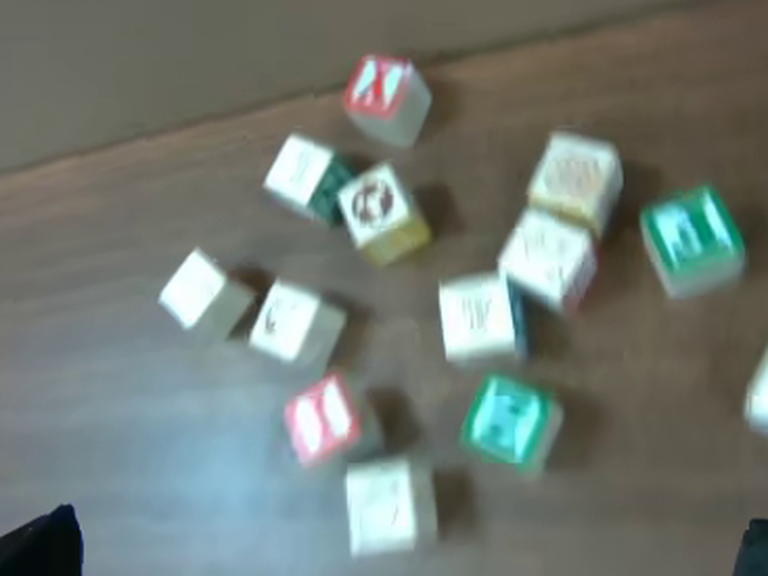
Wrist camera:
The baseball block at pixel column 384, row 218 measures 1.3 inches across.
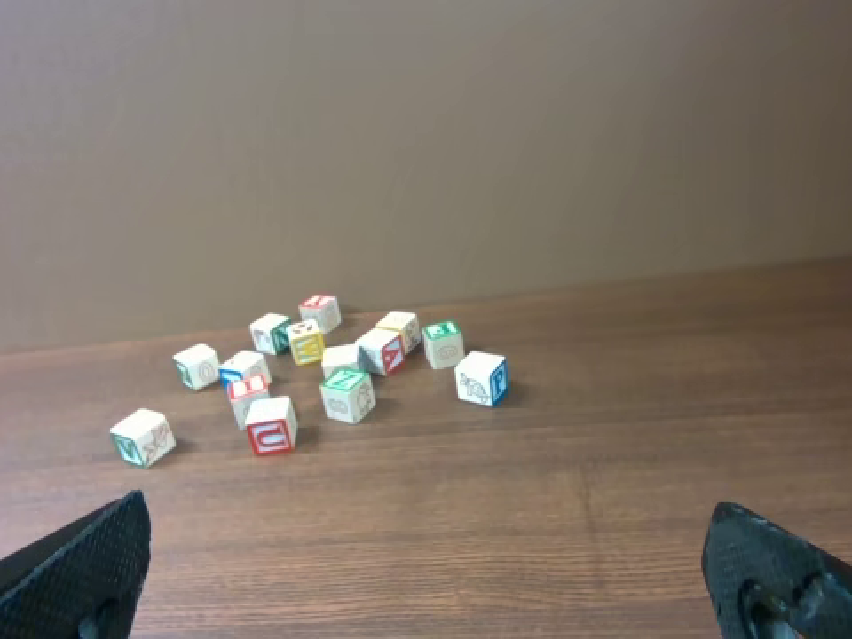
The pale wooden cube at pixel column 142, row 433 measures 1.6 inches across.
